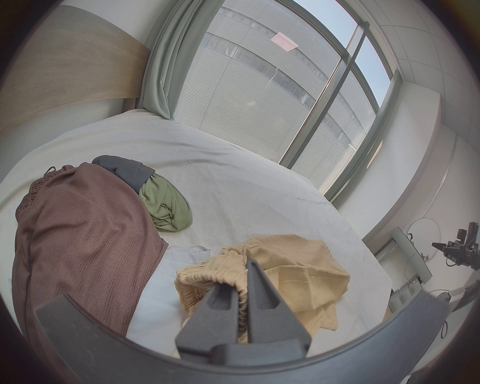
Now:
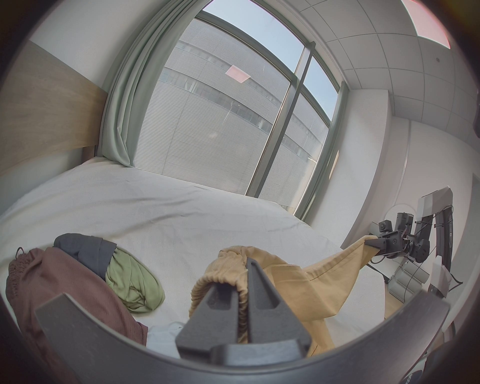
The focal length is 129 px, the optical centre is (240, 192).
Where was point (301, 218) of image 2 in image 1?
[330, 200]
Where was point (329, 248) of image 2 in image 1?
[351, 235]
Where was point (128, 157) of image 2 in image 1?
[169, 111]
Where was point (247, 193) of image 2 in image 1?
[281, 163]
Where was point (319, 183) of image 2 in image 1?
[356, 170]
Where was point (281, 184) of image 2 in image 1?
[317, 161]
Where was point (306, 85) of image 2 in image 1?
[358, 63]
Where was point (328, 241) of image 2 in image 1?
[351, 229]
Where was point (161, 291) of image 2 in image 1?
[190, 215]
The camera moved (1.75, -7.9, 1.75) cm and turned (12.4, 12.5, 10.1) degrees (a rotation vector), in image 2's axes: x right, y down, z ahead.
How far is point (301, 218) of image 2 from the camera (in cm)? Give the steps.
Same point in image 1: (330, 200)
Lens distortion: too large to triangulate
Depth by eye ≈ 195.3 cm
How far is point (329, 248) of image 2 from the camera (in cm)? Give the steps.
Same point in image 1: (351, 235)
Lens distortion: too large to triangulate
Depth by eye ≈ 80.9 cm
